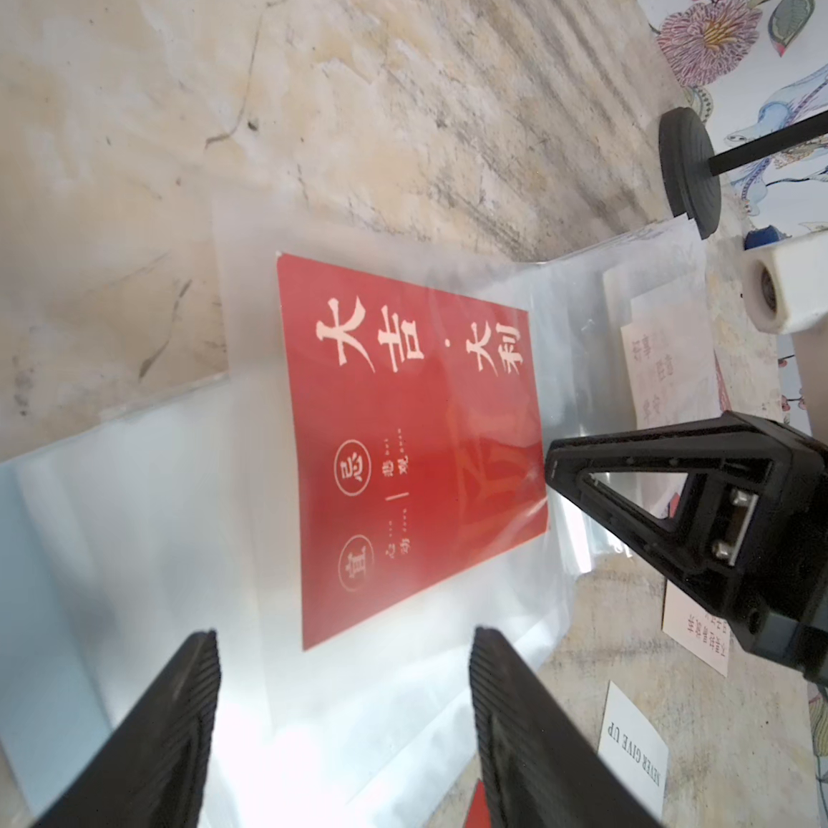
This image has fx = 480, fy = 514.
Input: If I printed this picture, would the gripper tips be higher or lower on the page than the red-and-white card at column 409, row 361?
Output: In the picture, the gripper tips appear lower than the red-and-white card at column 409, row 361.
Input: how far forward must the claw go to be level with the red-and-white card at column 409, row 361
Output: Still 8.8 cm.
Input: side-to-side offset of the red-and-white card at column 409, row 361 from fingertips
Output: About 2.1 cm right, I think.
